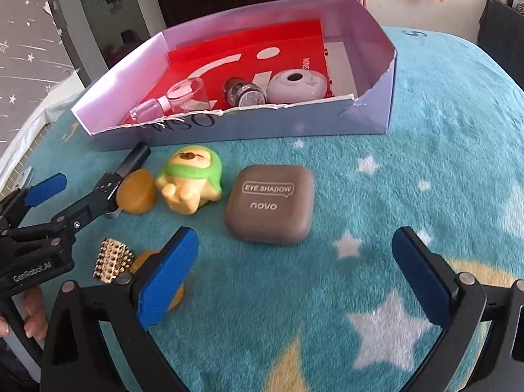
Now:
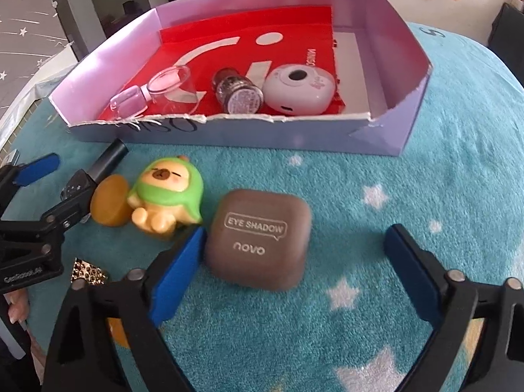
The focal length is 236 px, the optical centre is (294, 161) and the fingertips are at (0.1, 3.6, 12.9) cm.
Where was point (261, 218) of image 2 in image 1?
[272, 182]
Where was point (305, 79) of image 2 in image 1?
[301, 79]
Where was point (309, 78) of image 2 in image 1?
[305, 78]
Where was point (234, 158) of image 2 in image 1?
[246, 147]
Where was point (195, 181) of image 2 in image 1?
[216, 162]
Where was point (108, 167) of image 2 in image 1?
[136, 164]
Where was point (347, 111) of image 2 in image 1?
[336, 96]
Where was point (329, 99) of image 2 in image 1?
[323, 94]
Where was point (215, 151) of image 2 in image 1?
[230, 144]
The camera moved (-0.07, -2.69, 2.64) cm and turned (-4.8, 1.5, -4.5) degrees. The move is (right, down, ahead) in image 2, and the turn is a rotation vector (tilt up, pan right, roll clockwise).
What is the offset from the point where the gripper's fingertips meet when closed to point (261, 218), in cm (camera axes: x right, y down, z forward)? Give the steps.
In image 1: (272, 182)
Lens distortion: small
Corrected for the turn = (272, 182) rotated by (4.8, -1.5, 4.5) degrees = (265, 160)
Disparity in y = 160 - 218 = -58 px
Pixels from centre = 160 - 161 = -1 px
Depth = (focal length · move down - pixels from centre · move ahead) / disparity = (236 · (-2.69) - (-1) · 2.64) / (-58) = (-634.84 - (-2.64)) / (-58) = -632.2 / (-58) = 10.9 cm
Right of the camera = (x - centre x) · depth / focal length = (261 - 294) · 10.9 / 236 = -1.5 cm
Down from the camera = (y - centre y) · depth / focal length = (218 - 161) · 10.9 / 236 = 2.6 cm
From the fingertips = (right, down, depth) - fingertips = (-1.5, 2.6, 10.9) - (0.1, 3.6, 12.9) = (-1.6, -1.0, -2.0) cm
Between the fingers? maybe
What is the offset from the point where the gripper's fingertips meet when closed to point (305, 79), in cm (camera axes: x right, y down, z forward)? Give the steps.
In image 1: (301, 79)
Lens distortion: small
Corrected for the turn = (301, 79) rotated by (4.8, -1.5, 4.5) degrees = (302, 57)
Disparity in y = 57 - 79 = -22 px
Pixels from centre = 57 - 161 = -104 px
Depth = (focal length · move down - pixels from centre · move ahead) / disparity = (236 · (-2.69) - (-104) · 2.64) / (-22) = (-634.84 - (-274.56)) / (-22) = -360.28 / (-22) = 16.4 cm
Right of the camera ≈ 0.8 cm
Down from the camera ≈ -6.0 cm
From the fingertips = (right, down, depth) - fingertips = (0.8, -6.0, 16.4) - (0.1, 3.6, 12.9) = (0.7, -9.6, 3.5) cm
Between the fingers? no
